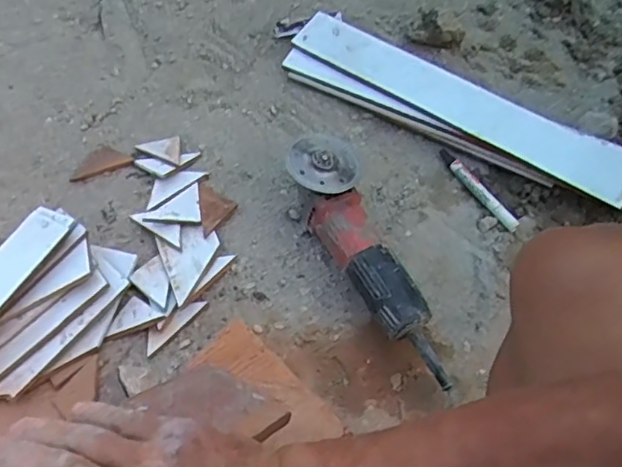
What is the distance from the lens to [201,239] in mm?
765

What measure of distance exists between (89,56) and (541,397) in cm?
89.1

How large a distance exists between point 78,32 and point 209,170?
36.9 centimetres

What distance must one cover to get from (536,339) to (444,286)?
0.408 m

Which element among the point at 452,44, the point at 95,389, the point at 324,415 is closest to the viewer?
the point at 324,415

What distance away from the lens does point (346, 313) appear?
0.728 m

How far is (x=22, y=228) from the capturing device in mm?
732

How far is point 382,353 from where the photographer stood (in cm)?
70.7

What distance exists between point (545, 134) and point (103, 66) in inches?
26.21

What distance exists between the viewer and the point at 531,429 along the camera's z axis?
25.0cm

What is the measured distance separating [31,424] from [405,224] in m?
0.568

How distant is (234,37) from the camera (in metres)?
0.934

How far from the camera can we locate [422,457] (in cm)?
26.8

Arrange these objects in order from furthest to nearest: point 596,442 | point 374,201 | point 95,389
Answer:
point 374,201, point 95,389, point 596,442

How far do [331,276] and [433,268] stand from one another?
0.130 metres

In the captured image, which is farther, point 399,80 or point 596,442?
point 399,80

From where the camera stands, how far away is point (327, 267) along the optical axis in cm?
75.4

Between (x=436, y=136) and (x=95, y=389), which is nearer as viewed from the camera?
(x=95, y=389)

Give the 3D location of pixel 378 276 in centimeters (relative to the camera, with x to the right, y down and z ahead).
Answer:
(7.7, 4.9, 67.4)

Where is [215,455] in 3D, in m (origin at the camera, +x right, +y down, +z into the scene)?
(-0.043, 0.101, 0.271)

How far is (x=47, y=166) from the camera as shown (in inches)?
33.90

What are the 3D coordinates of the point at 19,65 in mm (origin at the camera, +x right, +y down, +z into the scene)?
(-459, -265, 934)

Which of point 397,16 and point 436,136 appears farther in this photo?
point 397,16
